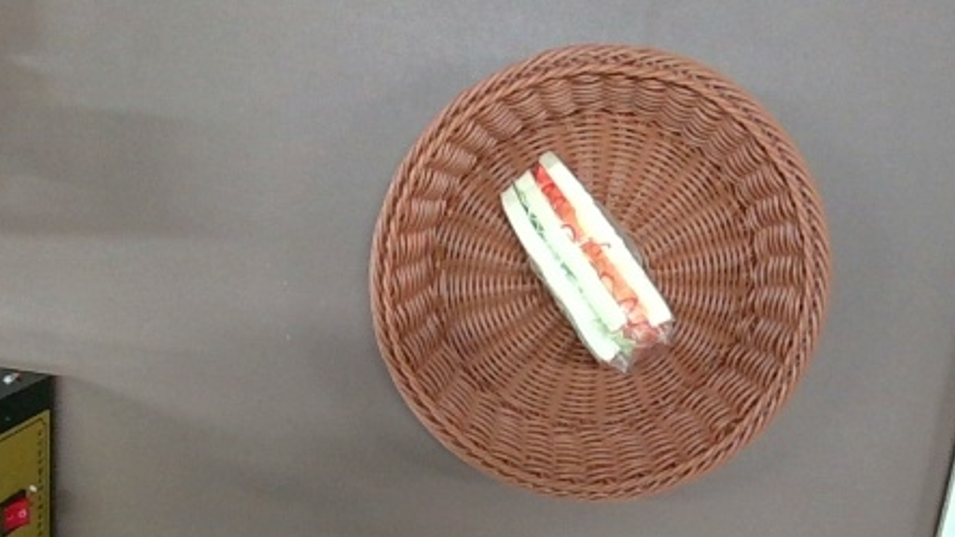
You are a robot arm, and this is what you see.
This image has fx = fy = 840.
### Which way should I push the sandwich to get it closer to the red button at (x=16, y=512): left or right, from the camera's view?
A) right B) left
B

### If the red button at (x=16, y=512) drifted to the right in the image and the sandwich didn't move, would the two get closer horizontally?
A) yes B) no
A

